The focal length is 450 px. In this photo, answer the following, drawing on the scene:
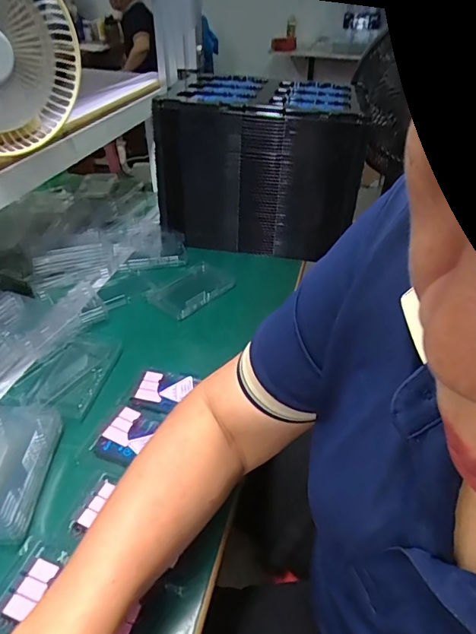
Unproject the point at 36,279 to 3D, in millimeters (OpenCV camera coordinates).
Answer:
(-307, -57, 687)

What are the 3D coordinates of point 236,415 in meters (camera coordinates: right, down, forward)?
(-0.002, 0.080, 0.365)

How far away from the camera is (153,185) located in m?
0.955

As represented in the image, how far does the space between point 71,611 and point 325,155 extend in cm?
63.5

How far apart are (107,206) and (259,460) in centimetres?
66.3

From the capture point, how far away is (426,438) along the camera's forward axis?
0.213m

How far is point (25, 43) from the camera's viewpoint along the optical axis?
1.596ft

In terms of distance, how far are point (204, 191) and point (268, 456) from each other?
518 millimetres

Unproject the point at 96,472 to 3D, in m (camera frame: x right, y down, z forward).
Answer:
(-0.141, 0.155, 0.447)

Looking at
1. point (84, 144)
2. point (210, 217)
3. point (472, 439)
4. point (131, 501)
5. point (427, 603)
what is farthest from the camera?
point (210, 217)

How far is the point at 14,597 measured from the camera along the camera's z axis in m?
0.355

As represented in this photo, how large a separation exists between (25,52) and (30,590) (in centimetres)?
54.2

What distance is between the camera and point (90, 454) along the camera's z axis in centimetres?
46.4

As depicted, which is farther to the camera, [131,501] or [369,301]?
[131,501]

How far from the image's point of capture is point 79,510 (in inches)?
16.32

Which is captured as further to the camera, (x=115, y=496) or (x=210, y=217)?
(x=210, y=217)

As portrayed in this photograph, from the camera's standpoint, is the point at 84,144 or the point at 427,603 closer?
the point at 427,603

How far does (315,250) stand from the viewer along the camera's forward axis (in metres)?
0.773

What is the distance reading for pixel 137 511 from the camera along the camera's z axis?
315mm

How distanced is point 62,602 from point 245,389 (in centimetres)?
18.3

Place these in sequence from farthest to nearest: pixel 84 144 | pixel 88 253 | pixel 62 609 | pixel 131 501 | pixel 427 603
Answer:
pixel 88 253 > pixel 84 144 > pixel 131 501 > pixel 62 609 > pixel 427 603

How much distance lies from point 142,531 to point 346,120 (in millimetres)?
594

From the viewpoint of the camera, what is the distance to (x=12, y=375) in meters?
0.553
